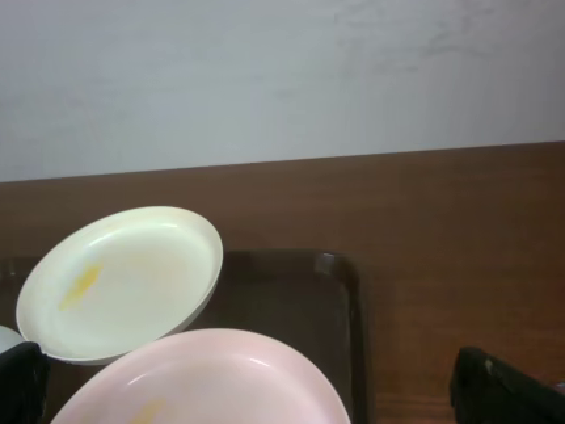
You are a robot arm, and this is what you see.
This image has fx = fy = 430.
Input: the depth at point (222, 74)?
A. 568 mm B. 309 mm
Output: A. 568 mm
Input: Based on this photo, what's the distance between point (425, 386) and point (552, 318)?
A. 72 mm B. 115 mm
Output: B. 115 mm
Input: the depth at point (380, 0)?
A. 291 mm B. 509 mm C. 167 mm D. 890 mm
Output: B. 509 mm
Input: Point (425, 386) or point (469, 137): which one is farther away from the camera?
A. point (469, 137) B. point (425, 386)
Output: A. point (469, 137)
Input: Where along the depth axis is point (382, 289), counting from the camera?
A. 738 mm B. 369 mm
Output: B. 369 mm
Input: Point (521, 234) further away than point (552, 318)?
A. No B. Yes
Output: B. Yes
